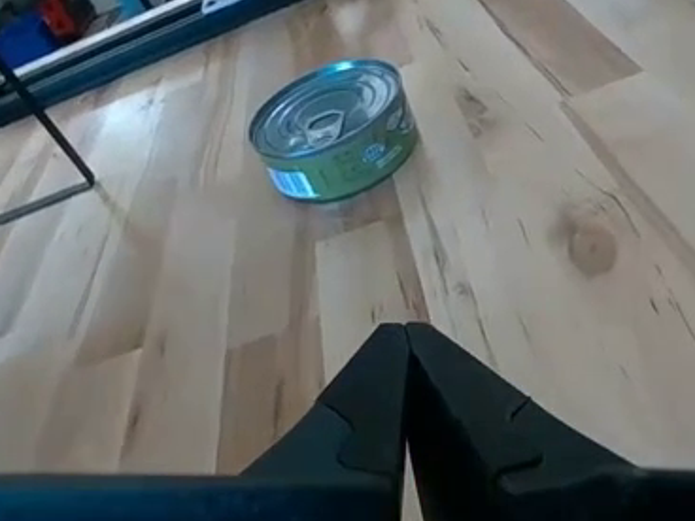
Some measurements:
<question>What's the minimum gripper opening that fits around the green-labelled tin at column 335, row 127? (Unit: m)</question>
<answer>0.077 meters</answer>
